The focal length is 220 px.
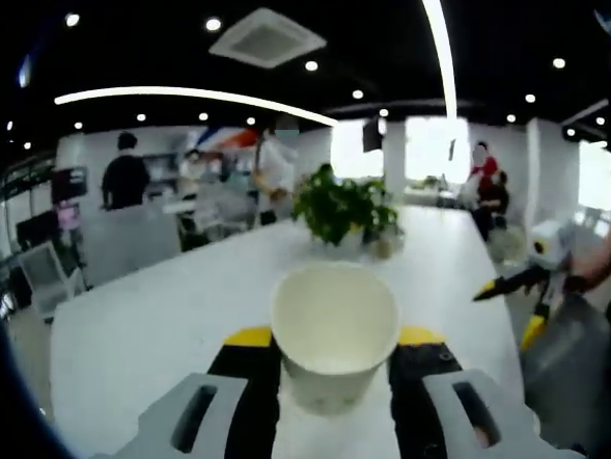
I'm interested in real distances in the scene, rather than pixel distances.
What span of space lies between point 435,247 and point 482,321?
1.688 feet

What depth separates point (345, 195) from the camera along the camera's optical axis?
716 mm

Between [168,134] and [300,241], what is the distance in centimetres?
461.8

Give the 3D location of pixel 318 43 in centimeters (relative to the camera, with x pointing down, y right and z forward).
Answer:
(-197.8, 7.6, 173.2)

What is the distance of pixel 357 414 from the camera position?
0.739 ft

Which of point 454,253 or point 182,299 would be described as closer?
point 182,299

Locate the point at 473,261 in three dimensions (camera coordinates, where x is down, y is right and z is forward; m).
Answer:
(0.120, 0.628, 0.651)

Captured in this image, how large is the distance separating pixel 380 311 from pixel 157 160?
5.065m

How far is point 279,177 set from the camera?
1490mm

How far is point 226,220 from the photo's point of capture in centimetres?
247.2

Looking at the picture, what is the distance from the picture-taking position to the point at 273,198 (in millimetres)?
1500

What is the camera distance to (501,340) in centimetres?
27.4

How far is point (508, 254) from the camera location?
7.271 feet

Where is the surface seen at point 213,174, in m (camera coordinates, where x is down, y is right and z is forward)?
(-1.142, -1.974, 4.307)

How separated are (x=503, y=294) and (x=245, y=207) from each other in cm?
264.9

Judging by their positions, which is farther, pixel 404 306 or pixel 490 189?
pixel 490 189

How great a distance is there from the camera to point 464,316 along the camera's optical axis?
38.7 centimetres

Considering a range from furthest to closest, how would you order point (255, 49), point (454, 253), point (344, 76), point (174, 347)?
point (344, 76) → point (255, 49) → point (454, 253) → point (174, 347)

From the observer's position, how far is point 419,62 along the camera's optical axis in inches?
94.24

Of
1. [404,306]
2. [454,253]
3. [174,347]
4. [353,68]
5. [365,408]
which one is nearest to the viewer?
[365,408]

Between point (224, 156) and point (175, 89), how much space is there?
225.9 cm

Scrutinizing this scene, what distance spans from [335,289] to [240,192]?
275.5 cm

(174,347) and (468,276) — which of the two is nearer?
(174,347)
